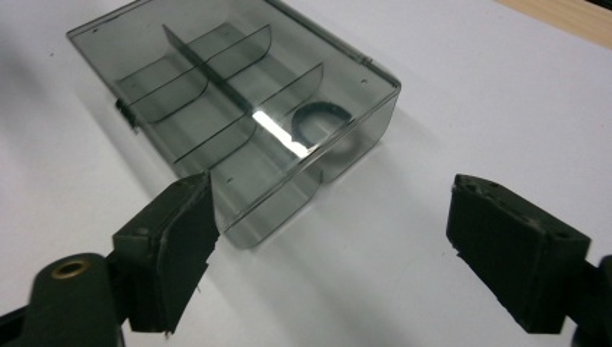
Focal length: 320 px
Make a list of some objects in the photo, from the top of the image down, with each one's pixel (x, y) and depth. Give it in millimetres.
- clear plastic compartment box: [256, 96], 236 mm
- dark ring: [308, 110], 223 mm

